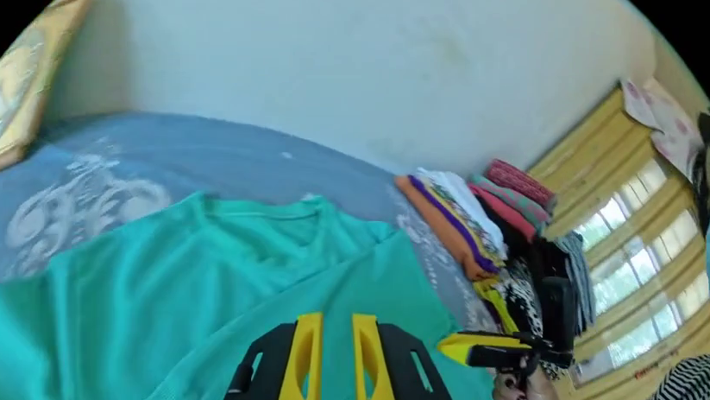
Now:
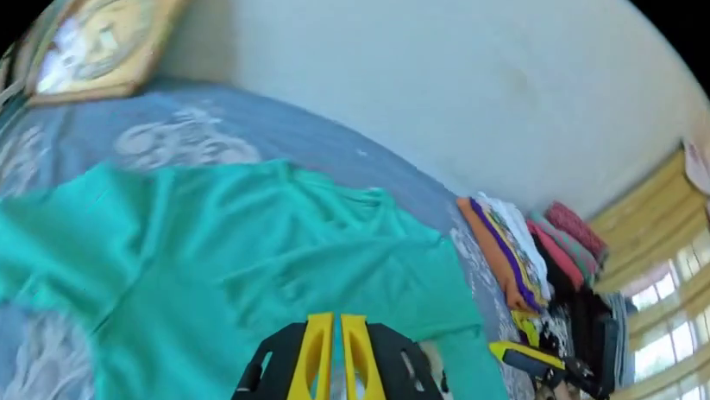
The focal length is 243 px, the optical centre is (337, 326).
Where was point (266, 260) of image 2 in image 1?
[207, 341]
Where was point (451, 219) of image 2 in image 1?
[395, 203]
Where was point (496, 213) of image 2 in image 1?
[439, 187]
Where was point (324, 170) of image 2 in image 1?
[247, 191]
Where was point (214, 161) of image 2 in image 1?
[116, 222]
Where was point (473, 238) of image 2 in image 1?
[420, 217]
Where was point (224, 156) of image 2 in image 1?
[128, 210]
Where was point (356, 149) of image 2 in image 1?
[279, 153]
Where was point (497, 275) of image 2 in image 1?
[452, 250]
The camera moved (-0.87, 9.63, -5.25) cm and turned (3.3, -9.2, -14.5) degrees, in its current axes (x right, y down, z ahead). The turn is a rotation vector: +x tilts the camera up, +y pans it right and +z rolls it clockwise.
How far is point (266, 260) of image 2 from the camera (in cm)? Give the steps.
Same point in image 1: (207, 341)
Lens distortion: too large to triangulate
Depth by eye ≈ 34.1 cm
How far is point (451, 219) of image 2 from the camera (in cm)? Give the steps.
Same point in image 1: (395, 203)
Lens distortion: too large to triangulate
Depth by eye ≈ 75.7 cm
